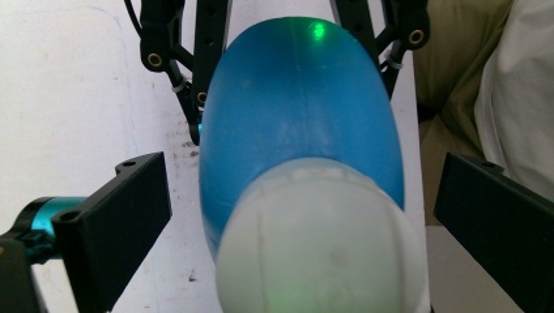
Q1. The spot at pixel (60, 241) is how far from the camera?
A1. 5.8cm.

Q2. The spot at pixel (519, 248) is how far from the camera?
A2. 6.8cm.

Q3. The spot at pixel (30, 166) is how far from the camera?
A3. 29.5cm.

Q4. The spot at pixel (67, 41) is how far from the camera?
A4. 29.1cm.

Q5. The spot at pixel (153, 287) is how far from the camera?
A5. 30.3cm.

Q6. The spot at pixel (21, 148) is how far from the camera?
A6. 29.4cm.

